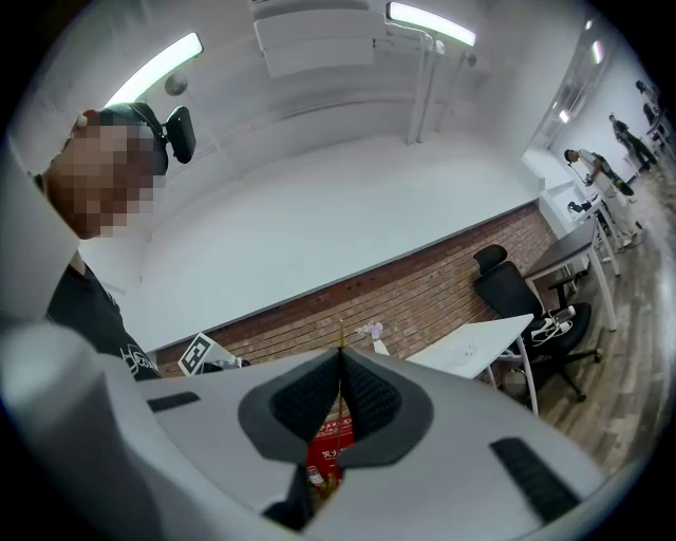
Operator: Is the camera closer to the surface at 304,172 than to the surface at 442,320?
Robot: no
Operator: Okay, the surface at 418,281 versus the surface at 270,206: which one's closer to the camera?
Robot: the surface at 418,281
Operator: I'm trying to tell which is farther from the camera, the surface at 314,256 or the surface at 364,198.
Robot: the surface at 364,198
